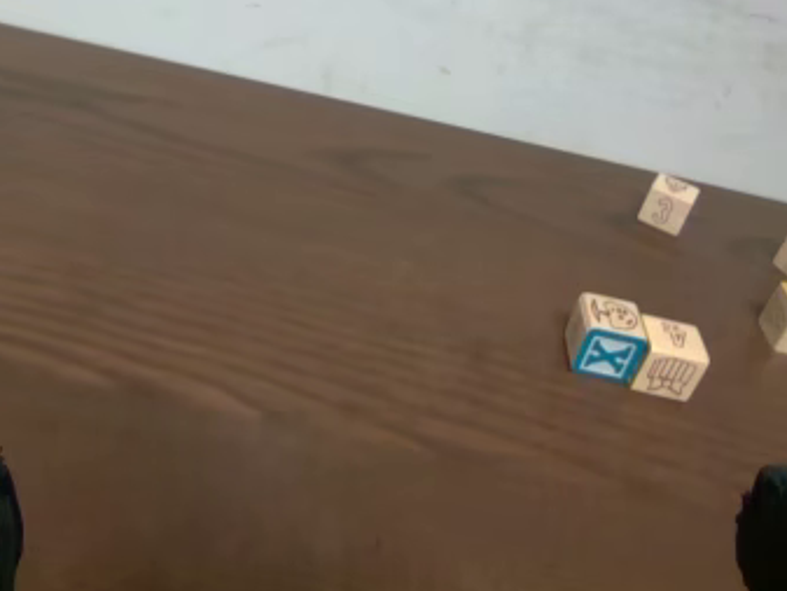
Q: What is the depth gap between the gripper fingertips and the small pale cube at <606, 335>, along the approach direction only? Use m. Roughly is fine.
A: 0.24 m
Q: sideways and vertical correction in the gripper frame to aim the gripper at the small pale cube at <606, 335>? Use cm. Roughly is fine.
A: right by 11 cm / down by 14 cm
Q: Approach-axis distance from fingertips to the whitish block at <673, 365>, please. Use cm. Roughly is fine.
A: 24 cm
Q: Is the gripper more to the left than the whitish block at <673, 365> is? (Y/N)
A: Y
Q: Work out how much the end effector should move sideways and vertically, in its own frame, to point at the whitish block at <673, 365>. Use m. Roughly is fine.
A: right by 0.14 m / down by 0.15 m
